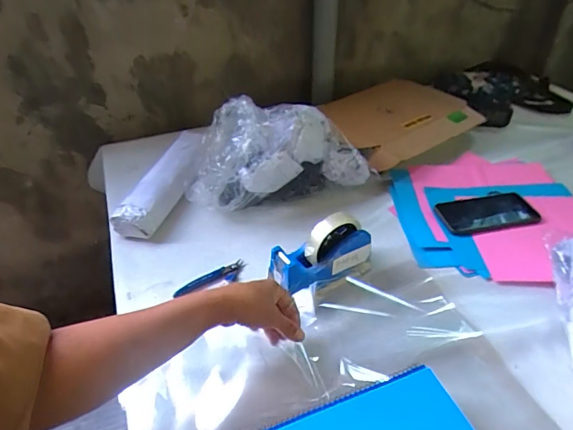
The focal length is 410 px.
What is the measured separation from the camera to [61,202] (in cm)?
112.1

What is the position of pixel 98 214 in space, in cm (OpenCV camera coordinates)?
(-53.7, -0.1, 116.9)

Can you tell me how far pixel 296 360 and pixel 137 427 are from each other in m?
0.22

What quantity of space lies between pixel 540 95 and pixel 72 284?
4.634 feet

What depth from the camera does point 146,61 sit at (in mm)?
958

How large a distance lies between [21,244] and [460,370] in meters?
1.13

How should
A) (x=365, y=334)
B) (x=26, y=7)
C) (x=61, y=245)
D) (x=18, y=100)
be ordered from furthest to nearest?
(x=61, y=245), (x=18, y=100), (x=26, y=7), (x=365, y=334)

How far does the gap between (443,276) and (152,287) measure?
17.91 inches

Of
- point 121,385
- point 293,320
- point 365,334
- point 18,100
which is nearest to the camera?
point 121,385

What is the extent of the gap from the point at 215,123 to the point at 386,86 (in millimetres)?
481

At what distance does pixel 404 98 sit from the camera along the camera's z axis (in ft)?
3.12

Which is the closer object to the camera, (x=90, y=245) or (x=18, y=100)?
(x=18, y=100)

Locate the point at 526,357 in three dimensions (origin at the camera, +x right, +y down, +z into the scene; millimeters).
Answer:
(315, 187, 551)

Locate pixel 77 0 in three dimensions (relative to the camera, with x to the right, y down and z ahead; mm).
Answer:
(-425, -435, 832)

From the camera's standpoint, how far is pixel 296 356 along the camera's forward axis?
0.53 m

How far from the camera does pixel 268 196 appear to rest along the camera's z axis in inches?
30.27

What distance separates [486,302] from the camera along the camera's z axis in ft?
2.01

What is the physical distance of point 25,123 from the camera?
3.137 feet

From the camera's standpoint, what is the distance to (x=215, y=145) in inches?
30.12

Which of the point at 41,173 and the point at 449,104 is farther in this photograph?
the point at 41,173

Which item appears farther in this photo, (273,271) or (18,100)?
(18,100)

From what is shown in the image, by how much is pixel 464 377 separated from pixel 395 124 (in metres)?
0.54

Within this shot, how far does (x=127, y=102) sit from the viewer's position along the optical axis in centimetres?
102.5
